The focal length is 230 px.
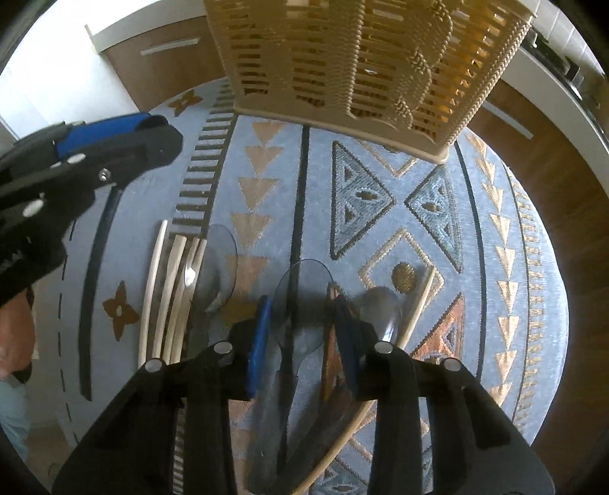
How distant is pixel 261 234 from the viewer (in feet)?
0.460

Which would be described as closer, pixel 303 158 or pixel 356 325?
pixel 356 325

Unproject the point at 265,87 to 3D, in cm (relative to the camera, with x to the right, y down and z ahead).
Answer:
(-2.7, -11.6, 14.0)

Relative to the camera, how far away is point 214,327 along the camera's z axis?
4.94 inches

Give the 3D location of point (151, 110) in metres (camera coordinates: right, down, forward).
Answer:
(-0.167, -0.151, 0.184)

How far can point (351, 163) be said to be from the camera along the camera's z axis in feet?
0.500

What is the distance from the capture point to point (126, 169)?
0.209ft

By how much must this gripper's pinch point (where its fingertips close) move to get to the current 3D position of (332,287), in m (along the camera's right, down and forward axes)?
(0.015, -0.015, 0.001)

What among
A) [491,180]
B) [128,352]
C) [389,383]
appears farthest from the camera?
[491,180]

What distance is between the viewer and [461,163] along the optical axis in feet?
0.500

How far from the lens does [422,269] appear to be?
0.131m

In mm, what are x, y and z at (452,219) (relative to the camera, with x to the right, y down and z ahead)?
(104, -20, 139)

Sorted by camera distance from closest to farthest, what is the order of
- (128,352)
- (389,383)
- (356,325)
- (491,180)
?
(389,383) < (356,325) < (128,352) < (491,180)

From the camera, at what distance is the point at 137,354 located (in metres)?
0.120

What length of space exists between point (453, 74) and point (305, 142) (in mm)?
113

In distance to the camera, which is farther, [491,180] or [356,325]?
[491,180]

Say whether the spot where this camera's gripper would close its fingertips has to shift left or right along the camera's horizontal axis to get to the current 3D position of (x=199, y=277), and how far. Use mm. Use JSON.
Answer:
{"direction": "left", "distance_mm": 65}

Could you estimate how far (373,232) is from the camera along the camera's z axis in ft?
0.454

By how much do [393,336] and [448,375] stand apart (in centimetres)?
6.2

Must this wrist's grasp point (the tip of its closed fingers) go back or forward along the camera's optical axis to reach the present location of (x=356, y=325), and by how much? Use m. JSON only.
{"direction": "back", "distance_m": 0.036}

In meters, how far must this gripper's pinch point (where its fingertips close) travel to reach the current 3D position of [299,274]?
0.022

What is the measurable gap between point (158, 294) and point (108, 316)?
58mm

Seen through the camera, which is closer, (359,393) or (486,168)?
(359,393)

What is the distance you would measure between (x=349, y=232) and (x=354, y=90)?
9.2cm

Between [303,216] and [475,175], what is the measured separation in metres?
0.149

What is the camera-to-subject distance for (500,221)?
0.138 metres

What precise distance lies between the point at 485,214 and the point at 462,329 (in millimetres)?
90
